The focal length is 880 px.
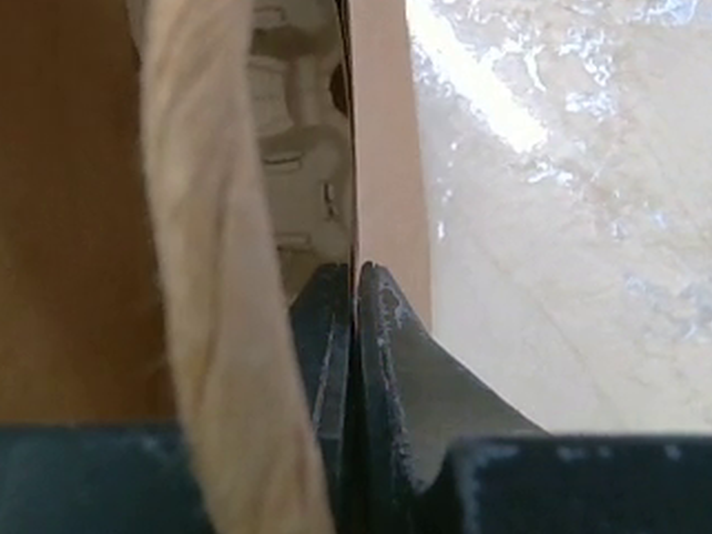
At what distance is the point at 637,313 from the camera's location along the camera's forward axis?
0.47 m

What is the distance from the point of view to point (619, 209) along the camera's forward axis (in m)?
0.46

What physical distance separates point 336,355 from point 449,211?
35.5 cm

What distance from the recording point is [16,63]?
25.4 centimetres

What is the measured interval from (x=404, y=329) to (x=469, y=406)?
0.03 m

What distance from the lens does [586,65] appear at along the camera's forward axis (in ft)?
1.43

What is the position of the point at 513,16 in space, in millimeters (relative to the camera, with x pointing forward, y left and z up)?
(428, -79, 126)

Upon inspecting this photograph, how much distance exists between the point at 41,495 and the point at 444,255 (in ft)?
1.40

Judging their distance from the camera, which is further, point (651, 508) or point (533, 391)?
point (533, 391)

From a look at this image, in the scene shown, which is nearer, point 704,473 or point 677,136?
point 704,473

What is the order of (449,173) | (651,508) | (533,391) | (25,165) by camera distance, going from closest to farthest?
(651,508), (25,165), (449,173), (533,391)

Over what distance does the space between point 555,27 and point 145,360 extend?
25.9cm

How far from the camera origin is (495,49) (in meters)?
0.43

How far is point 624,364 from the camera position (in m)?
0.48

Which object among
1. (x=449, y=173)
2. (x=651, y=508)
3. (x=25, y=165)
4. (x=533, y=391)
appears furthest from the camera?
(x=533, y=391)

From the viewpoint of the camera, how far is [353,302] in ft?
0.40

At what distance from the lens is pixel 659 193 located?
1.491 ft

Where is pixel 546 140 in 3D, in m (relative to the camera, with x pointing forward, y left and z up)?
(0.444, -0.098, 0.065)

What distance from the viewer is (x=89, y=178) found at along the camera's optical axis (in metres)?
0.29

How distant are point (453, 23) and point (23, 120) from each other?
0.24 m

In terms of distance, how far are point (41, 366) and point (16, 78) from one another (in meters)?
0.09

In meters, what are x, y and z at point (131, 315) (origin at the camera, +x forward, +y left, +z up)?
(0.315, 0.080, -0.017)
